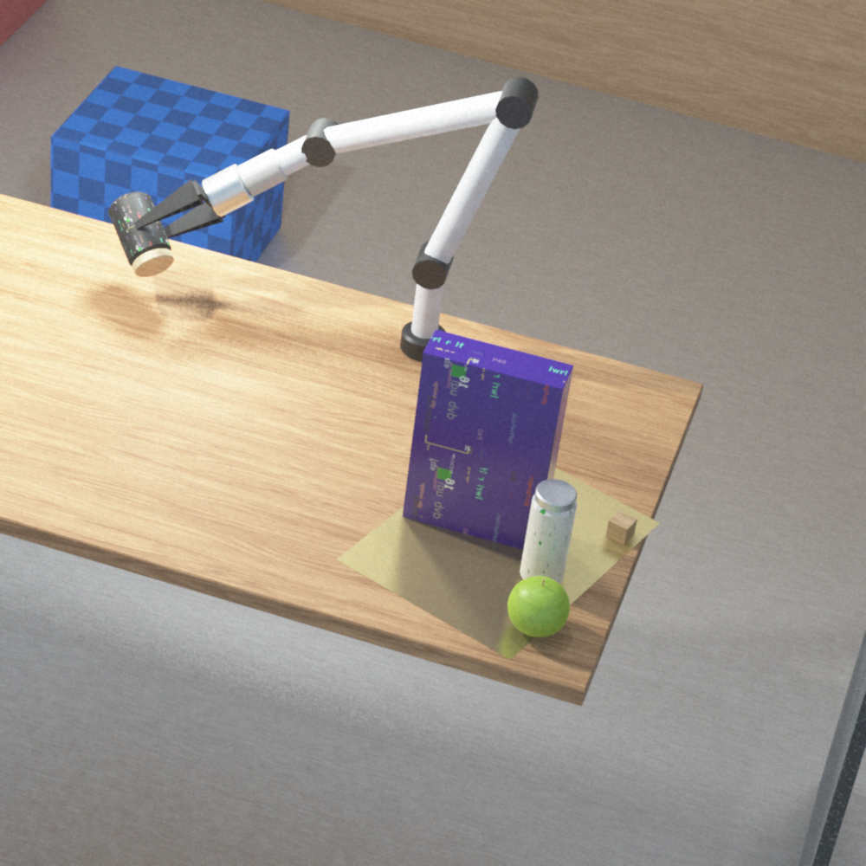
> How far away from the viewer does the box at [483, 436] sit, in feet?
10.2 feet
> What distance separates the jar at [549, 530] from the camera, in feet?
10.1 feet
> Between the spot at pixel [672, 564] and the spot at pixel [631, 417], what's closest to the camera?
the spot at pixel [631, 417]
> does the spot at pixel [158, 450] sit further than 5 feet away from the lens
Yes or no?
yes
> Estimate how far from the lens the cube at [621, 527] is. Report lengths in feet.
10.6 feet
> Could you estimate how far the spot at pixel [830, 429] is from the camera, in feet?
15.6 feet
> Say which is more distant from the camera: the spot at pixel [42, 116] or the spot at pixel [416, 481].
the spot at pixel [42, 116]
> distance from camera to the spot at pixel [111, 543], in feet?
10.3 feet
